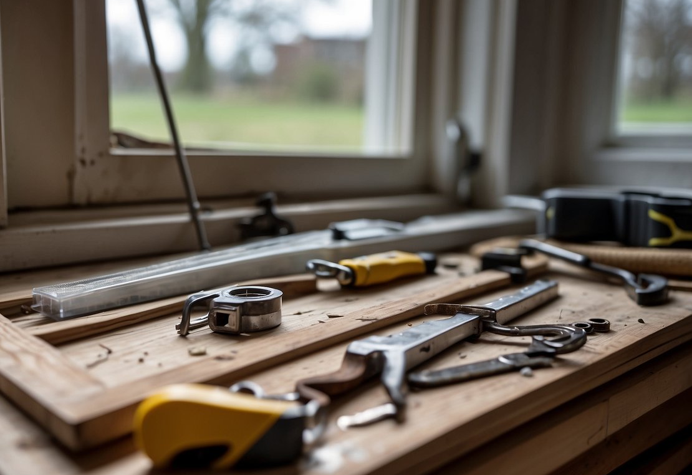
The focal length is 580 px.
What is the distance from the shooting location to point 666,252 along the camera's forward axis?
882 millimetres

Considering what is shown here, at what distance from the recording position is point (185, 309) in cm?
57

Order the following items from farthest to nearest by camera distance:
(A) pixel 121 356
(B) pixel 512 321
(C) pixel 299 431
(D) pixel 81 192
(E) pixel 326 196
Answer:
(E) pixel 326 196, (D) pixel 81 192, (B) pixel 512 321, (A) pixel 121 356, (C) pixel 299 431

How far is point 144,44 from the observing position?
1022 millimetres

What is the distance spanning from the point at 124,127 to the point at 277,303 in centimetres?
59

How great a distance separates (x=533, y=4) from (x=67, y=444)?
1.30 meters

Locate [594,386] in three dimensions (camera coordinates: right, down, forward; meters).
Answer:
(0.23, 0.14, 0.55)

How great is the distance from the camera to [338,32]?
130cm

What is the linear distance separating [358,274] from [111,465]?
441 mm

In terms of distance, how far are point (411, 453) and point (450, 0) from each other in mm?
1214

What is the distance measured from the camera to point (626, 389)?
58cm

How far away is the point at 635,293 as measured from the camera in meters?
0.75

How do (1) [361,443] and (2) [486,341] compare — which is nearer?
(1) [361,443]

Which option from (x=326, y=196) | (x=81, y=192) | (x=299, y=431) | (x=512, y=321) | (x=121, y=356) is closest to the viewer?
(x=299, y=431)

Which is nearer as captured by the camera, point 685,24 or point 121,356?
point 121,356

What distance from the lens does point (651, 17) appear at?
1323mm

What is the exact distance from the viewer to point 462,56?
4.56 ft

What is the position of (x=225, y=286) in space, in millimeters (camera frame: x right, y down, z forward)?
(-154, 62, 740)

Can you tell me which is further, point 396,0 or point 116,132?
point 396,0

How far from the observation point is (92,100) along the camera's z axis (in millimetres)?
868

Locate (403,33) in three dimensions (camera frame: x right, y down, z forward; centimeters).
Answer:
(13, -48, 137)

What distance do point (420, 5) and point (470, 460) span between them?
1149 mm

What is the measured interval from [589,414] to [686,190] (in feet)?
2.80
